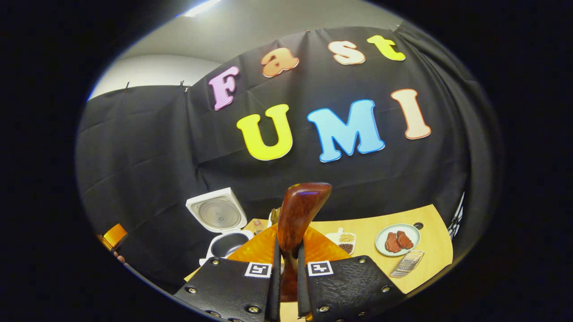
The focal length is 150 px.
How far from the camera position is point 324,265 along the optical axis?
6.4 centimetres

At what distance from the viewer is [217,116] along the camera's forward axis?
0.830 m

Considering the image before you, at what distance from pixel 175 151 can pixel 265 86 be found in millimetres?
844

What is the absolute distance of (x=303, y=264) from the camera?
2.82 inches

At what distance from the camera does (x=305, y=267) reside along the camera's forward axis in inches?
2.67

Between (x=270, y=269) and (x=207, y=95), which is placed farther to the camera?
(x=207, y=95)

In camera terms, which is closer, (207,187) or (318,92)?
(318,92)

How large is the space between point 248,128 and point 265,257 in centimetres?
79.6

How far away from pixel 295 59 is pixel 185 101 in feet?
3.064

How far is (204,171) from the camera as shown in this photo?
95.5 cm

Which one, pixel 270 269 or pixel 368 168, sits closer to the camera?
pixel 270 269

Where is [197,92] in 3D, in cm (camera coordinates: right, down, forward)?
(-70.5, -63.4, 83.4)

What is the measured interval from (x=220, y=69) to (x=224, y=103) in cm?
34.6

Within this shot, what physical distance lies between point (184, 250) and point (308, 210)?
1506mm

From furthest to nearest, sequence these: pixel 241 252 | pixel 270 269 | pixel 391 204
1. pixel 391 204
2. pixel 241 252
3. pixel 270 269

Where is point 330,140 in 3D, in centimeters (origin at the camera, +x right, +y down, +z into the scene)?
(21.4, -13.3, 69.4)

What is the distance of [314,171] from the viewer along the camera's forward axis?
0.756 m

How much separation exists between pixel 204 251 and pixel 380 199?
56.04 inches

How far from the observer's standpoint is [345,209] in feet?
2.443

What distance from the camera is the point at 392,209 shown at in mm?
643

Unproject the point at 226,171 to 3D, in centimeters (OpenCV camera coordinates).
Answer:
(-40.9, 5.8, 90.9)

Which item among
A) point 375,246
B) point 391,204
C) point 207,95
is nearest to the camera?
point 375,246

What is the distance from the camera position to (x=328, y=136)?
691mm
